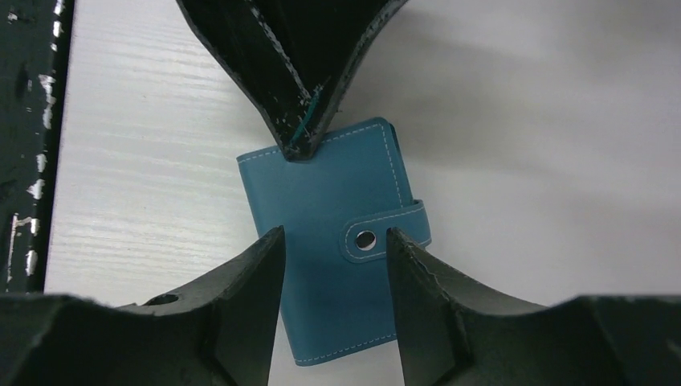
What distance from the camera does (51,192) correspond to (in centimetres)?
16.0

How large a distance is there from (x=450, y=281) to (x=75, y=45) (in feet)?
0.628

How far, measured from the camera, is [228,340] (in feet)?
0.235

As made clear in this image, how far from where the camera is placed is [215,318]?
65 millimetres

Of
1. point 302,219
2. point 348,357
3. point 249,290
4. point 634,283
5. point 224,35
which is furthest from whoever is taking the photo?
point 634,283

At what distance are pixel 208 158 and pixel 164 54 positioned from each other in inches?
2.12

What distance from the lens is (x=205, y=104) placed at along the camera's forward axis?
0.170m

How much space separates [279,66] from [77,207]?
0.401 feet

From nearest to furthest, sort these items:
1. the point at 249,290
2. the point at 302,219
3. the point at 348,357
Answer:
the point at 249,290, the point at 302,219, the point at 348,357

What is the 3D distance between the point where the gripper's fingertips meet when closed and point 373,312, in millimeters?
44

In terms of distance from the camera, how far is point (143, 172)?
0.166 metres

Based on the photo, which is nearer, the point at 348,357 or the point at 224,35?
the point at 224,35

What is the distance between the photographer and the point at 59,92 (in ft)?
0.525

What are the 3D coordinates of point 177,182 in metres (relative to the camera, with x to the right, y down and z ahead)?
(-0.078, -0.006, 0.168)

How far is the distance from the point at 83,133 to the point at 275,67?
0.108m

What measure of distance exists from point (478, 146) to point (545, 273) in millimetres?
84

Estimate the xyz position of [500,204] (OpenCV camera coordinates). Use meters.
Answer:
(0.091, 0.006, 0.194)

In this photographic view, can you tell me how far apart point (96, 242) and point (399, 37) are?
182 mm

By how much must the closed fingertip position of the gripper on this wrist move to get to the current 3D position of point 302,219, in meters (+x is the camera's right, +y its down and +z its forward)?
(-0.015, -0.006, 0.008)

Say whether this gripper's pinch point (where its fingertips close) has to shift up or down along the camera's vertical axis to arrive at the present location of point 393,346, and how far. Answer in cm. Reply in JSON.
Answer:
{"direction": "down", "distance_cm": 6.5}

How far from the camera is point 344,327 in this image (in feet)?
0.526

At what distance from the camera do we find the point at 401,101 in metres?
0.184

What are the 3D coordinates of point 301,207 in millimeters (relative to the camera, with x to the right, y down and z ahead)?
(-17, 6, 157)

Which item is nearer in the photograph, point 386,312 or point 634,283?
point 386,312

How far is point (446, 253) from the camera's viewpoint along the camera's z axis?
0.189 m

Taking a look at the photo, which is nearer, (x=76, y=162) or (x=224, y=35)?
(x=224, y=35)

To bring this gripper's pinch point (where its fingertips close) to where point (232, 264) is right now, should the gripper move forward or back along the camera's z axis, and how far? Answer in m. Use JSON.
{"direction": "back", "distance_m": 0.050}
